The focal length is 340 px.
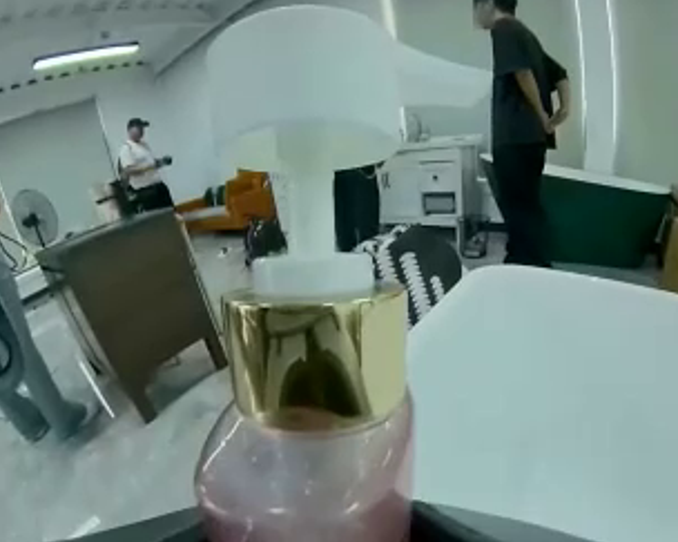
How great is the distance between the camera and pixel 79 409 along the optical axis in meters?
1.156

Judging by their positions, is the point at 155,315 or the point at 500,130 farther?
the point at 500,130

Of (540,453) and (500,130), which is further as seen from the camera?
(500,130)

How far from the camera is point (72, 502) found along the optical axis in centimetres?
76.8

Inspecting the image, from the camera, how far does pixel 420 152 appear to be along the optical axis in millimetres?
2413

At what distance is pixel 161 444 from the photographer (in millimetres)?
1005

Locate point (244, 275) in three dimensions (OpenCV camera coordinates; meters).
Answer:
(-0.728, 0.022, 2.555)

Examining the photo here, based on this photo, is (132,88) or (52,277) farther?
(132,88)

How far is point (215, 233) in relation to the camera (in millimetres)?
4119

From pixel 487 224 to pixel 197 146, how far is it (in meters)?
3.993

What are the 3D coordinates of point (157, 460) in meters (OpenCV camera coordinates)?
(-0.632, 0.626, 0.942)

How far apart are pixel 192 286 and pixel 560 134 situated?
8.709 ft

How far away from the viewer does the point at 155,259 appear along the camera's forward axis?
114.4 centimetres

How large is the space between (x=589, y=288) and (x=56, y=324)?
345.3cm

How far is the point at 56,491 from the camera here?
808mm

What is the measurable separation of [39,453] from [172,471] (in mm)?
739

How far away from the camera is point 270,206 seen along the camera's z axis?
155.15 inches
